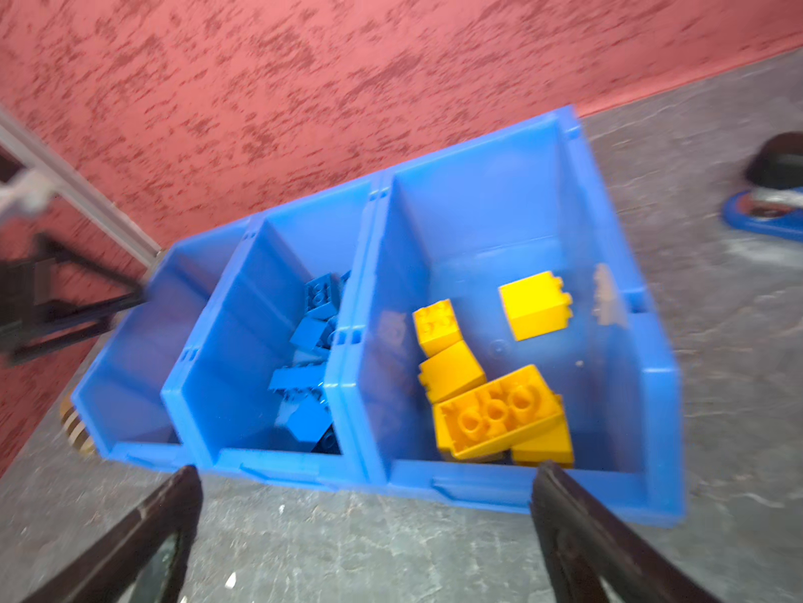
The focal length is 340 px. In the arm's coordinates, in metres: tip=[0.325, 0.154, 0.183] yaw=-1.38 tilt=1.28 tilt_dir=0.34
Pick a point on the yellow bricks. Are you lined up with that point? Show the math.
Yellow bricks: pixel (496, 412)
Where the gripper would land if it went straight down: (492, 578)
Error right in the image: about 0.031 m
Error up in the image: about 0.067 m
Image right, in the arm's axes = (cos(yaw), sin(yaw)) = (cos(-1.38), sin(-1.38)) = (0.190, -0.982)
Image up, in the arm's axes = (-sin(yaw), cos(yaw)) = (0.982, 0.190)
Move = error right * image right + error up * image up = 0.031 * (0.190, -0.982) + 0.067 * (0.982, 0.190) = (0.072, -0.018) m
Target = tip + move = (0.325, 0.154) + (0.072, -0.018) = (0.397, 0.136) m
Distance to move = sqrt(0.072^2 + (-0.018)^2) = 0.074 m
Lined up (within 0.02 m)? 0.074 >= 0.02, so no
